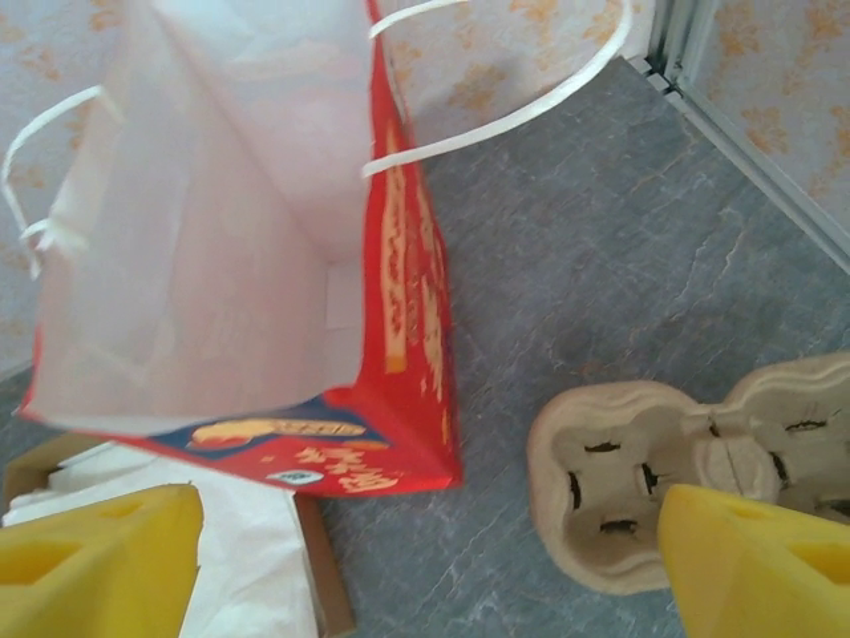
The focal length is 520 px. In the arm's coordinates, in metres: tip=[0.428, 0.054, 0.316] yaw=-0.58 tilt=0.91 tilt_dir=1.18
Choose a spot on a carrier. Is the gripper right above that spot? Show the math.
Carrier: at (611, 479)
Going straight down, the gripper lands at: (531, 545)
Offset right in the image ≈ 0.054 m
Offset up in the image ≈ 0.035 m
Image right, in the arm's axes = (cos(yaw), sin(yaw)) = (cos(-0.58), sin(-0.58)) = (0.836, -0.548)
Image up, in the arm's axes = (-sin(yaw), cos(yaw)) = (0.548, 0.836)
Move = offset right · image right + offset up · image up = 0.054 · (0.836, -0.548) + 0.035 · (0.548, 0.836) = (0.064, 0.000) m
New position = tip + move = (0.428, 0.054) + (0.064, 0.000) = (0.492, 0.054) m
Distance to move = √(0.064² + 0.000²) = 0.064 m
Lined up (within 0.02 m)? 0.064 ≥ 0.02, so no
